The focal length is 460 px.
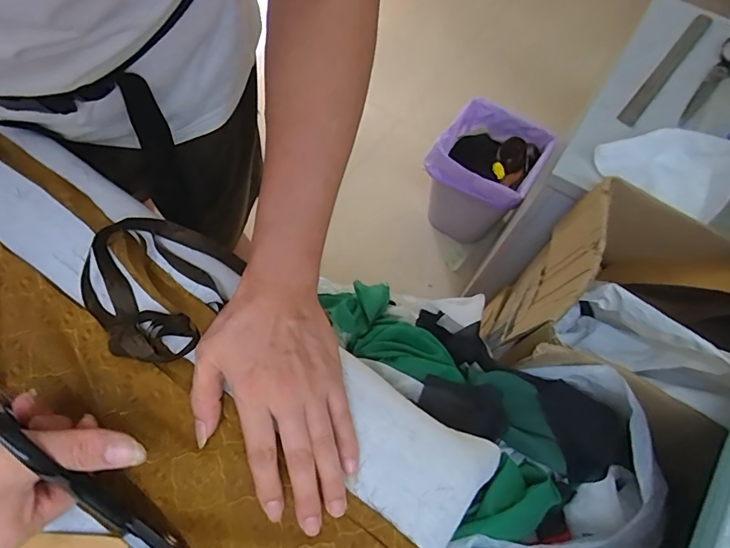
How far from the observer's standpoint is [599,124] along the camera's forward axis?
2.467 ft

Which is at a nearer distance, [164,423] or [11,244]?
[164,423]

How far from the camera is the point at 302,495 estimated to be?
310 millimetres

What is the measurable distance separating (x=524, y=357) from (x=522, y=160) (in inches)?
29.37

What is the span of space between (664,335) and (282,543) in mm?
433

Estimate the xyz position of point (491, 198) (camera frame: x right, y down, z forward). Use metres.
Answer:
(0.284, -0.170, 1.074)

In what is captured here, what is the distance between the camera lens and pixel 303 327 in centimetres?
35.1

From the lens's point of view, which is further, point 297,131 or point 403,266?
point 403,266

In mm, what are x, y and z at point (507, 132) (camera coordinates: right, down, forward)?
(362, -362, 1220)

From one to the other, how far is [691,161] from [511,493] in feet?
1.722

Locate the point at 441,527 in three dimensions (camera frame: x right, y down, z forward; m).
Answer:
(0.053, 0.179, 0.332)

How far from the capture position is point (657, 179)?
0.652m

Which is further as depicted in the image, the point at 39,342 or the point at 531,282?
the point at 531,282

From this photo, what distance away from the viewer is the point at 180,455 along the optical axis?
0.326 m

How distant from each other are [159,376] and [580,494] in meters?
0.454

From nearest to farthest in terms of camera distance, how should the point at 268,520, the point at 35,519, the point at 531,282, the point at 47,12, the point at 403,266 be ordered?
1. the point at 47,12
2. the point at 35,519
3. the point at 268,520
4. the point at 531,282
5. the point at 403,266

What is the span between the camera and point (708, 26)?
84.1cm

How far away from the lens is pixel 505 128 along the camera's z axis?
4.031 feet

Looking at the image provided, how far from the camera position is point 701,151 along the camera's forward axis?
2.294 feet

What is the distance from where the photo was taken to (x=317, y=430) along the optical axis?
32.0 cm

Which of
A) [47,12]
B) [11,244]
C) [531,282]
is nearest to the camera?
[47,12]

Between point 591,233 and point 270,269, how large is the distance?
44.5 cm

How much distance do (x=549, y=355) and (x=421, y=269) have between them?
0.832m
